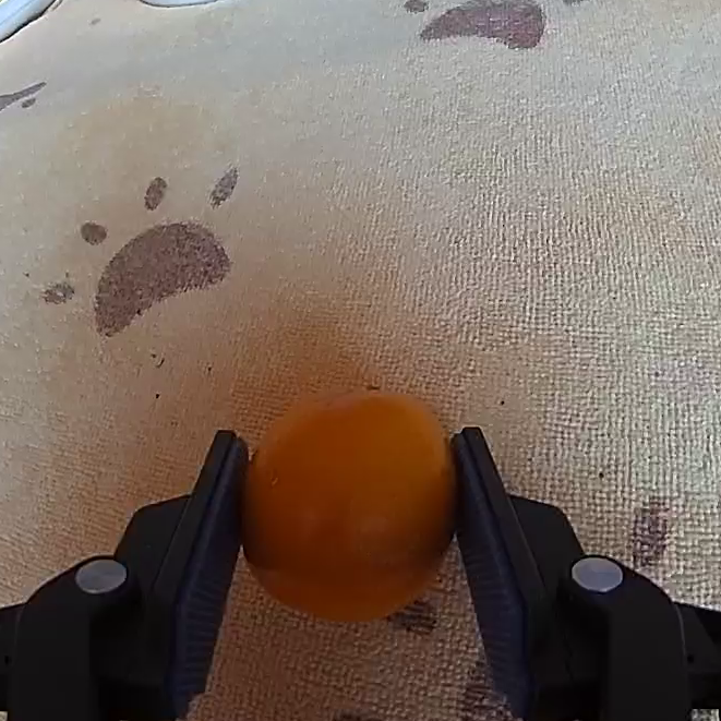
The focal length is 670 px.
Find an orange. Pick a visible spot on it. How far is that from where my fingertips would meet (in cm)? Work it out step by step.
Where the fingertips would meet: at (352, 462), depth ~ 12.9 cm
Orange: at (350, 484), depth ~ 9.6 cm
Forward = object depth - fingertip depth = 9.6 - 12.9 = -3.3 cm
Right of the fingertips ~ -0.1 cm
Down from the fingertips ~ -0.6 cm
Total distance = sqrt(forward**2 + right**2 + down**2) = sqrt((-3.3)**2 + (-0.1)**2 + (-0.6)**2) = 3.4 cm
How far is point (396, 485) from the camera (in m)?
0.097
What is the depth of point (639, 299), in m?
0.144
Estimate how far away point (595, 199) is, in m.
0.167
